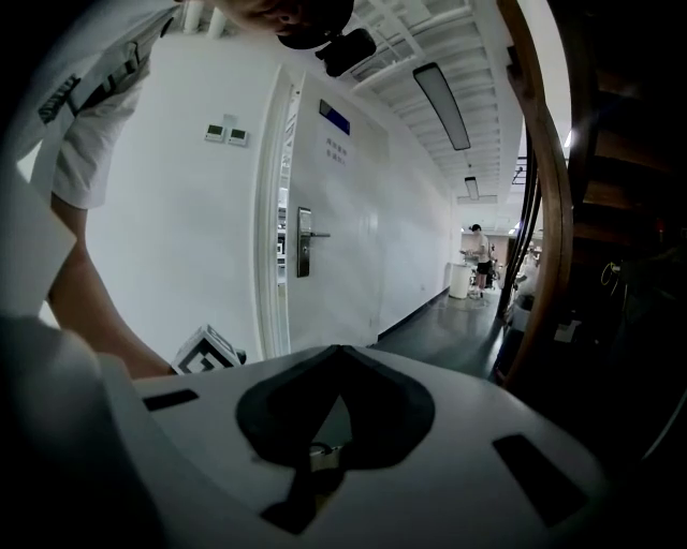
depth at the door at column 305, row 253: 78 cm
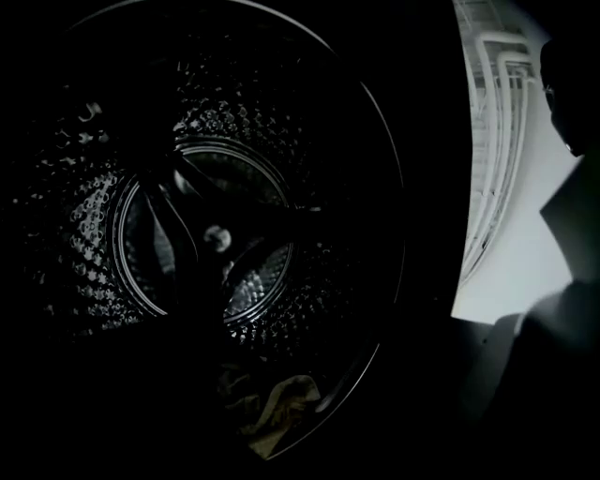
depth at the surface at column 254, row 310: 42 cm
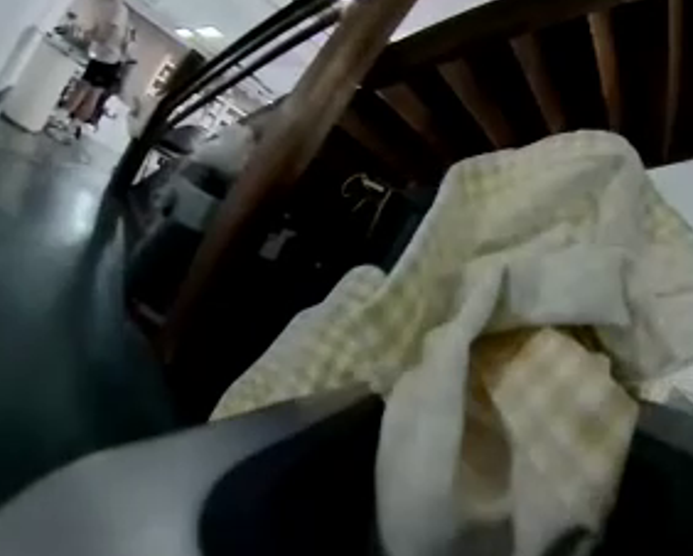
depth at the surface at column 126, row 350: 138 cm
